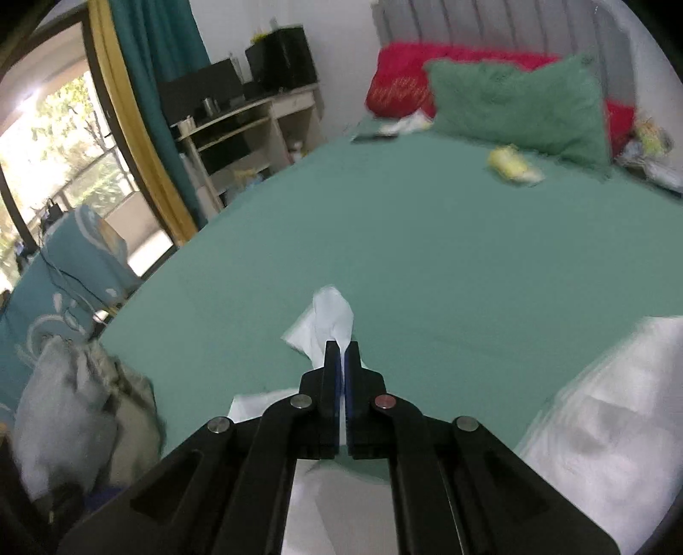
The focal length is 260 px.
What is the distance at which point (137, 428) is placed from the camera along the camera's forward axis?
0.552ft

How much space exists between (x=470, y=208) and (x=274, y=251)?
0.28m

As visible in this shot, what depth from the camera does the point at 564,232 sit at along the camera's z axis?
0.821 ft

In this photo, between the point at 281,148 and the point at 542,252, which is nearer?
the point at 542,252

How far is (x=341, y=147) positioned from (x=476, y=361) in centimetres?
71.1

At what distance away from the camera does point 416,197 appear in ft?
1.26

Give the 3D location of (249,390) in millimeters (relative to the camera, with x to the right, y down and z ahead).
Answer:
(-82, 93, 208)

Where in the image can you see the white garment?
(328, 319)

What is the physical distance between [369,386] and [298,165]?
67.7 centimetres

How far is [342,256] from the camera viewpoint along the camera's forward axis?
0.32 m

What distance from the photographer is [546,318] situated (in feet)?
0.60

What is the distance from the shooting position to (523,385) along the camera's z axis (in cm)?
15.2

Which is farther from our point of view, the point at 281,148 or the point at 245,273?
the point at 281,148

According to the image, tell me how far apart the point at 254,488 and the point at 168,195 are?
1.42 meters

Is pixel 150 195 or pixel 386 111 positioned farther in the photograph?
pixel 150 195

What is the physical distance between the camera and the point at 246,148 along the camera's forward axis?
1.47 metres

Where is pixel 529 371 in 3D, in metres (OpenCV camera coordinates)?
(0.144, 0.067, 0.158)

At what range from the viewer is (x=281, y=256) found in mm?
345
